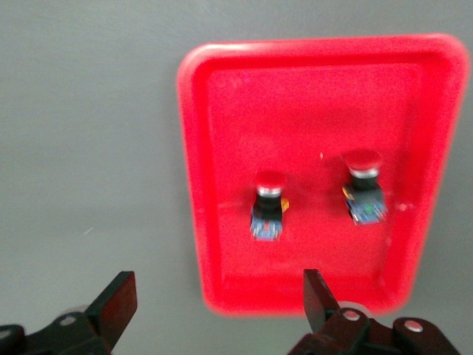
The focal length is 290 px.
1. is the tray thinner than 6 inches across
No.
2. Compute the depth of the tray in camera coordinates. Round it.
13 inches.
